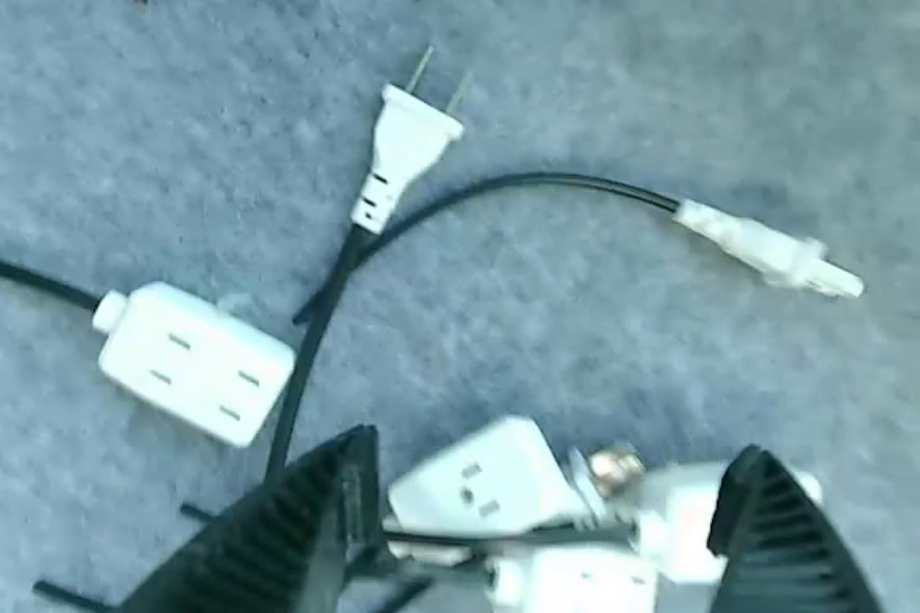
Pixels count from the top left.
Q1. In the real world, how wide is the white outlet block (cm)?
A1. Around 3.3 centimeters.

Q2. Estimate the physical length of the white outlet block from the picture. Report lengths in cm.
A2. Around 5.6 centimeters.

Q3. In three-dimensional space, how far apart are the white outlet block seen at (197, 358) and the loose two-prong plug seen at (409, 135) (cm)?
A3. Around 8.7 centimeters.

